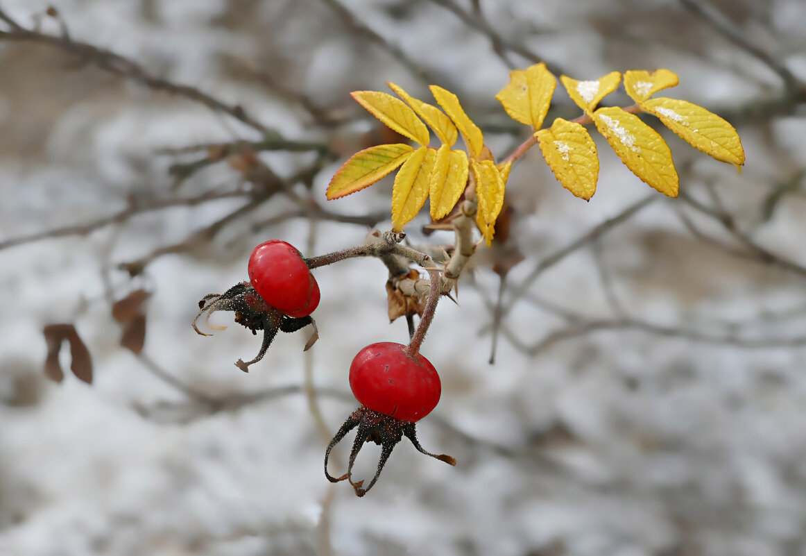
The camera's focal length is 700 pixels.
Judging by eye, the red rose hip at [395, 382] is 151mm from the camera.
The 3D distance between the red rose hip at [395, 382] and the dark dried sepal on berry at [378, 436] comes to 18mm.
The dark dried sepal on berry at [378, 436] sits 161mm from the camera.
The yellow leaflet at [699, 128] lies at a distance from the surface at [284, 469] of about 171mm.
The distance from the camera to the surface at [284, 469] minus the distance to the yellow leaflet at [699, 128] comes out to 104mm.
